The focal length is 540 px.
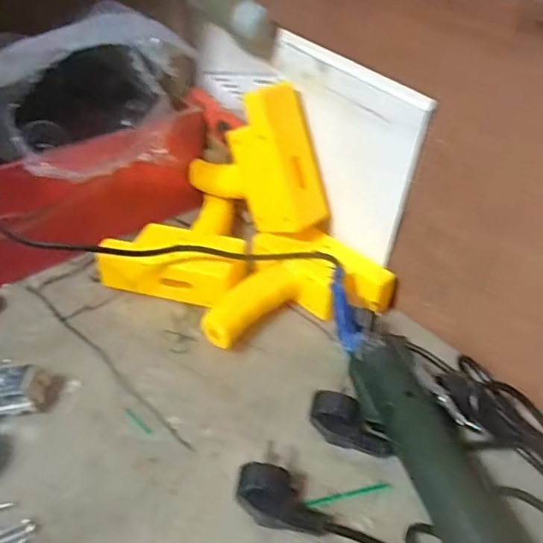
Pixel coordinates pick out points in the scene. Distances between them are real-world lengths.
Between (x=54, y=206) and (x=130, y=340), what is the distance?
14.7cm

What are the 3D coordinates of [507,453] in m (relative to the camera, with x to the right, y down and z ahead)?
(0.169, 0.130, 0.386)

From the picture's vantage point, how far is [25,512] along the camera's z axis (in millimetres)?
349

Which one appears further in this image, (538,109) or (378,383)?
(378,383)

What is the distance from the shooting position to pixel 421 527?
34.1cm

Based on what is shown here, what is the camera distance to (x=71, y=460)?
1.243 feet

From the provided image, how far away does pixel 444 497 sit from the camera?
1.080 feet

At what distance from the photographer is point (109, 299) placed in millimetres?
505

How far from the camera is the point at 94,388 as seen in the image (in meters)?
0.423

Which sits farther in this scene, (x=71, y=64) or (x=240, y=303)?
(x=71, y=64)

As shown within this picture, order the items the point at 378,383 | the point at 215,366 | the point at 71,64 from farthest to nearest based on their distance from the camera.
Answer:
the point at 71,64 → the point at 215,366 → the point at 378,383

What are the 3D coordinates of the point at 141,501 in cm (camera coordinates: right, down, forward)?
(-8.6, 15.2, 35.5)

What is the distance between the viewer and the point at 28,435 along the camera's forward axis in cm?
39.5

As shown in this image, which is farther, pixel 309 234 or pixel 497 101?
pixel 309 234

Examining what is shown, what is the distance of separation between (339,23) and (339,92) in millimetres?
53

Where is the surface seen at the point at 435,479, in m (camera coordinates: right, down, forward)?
(0.103, 0.130, 0.336)

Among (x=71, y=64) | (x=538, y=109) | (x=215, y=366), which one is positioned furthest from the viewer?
(x=71, y=64)

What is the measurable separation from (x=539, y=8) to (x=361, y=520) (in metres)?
0.331

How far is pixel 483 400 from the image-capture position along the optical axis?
40.0 centimetres

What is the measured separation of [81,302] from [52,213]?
0.284ft

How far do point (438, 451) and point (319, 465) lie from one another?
0.278ft

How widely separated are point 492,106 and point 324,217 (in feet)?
0.622

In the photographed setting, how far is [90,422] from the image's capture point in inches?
15.78
